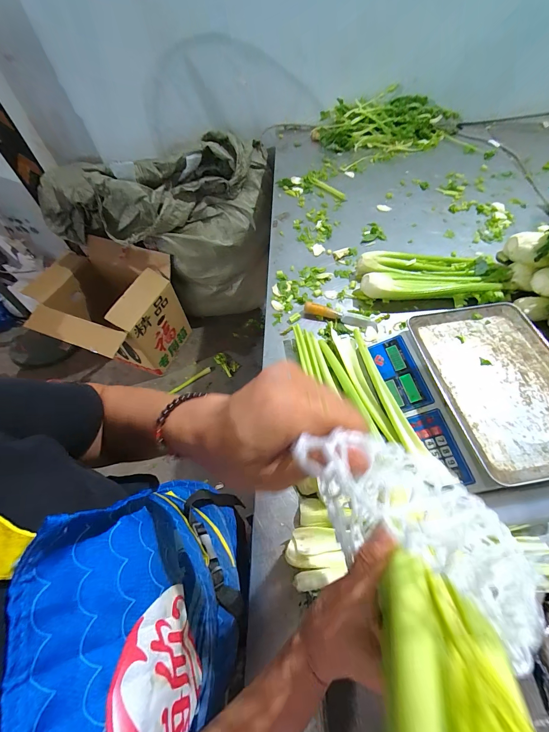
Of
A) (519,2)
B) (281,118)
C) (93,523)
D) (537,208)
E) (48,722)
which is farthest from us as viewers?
(281,118)

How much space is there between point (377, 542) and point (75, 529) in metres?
0.197

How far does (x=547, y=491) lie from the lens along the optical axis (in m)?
0.459

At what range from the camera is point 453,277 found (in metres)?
0.740

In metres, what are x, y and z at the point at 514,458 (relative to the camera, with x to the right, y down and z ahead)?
(0.362, 0.140, 0.442)

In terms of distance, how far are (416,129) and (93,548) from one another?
1573mm

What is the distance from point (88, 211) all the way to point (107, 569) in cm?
157.4

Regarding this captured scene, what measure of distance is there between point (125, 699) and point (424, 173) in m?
1.383

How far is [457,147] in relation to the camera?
112.8 centimetres

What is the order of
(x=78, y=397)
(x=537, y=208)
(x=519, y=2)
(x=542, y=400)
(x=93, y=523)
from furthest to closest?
1. (x=519, y=2)
2. (x=537, y=208)
3. (x=542, y=400)
4. (x=78, y=397)
5. (x=93, y=523)

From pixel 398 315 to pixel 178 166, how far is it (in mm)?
1022

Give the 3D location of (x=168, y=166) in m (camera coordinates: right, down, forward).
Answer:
(-0.410, -0.772, 1.132)

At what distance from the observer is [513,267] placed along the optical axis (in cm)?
71.9

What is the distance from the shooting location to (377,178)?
1054 mm

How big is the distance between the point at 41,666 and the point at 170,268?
135.1cm

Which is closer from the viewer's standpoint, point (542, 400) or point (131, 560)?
point (131, 560)

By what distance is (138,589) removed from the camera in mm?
189

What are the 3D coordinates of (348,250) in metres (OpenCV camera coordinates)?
(0.215, -0.333, 0.848)

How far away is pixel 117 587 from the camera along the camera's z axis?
18.2 centimetres

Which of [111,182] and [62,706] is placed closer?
[62,706]

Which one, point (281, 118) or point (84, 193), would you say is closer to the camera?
point (84, 193)

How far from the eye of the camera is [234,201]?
49.12 inches

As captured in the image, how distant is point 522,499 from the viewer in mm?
449
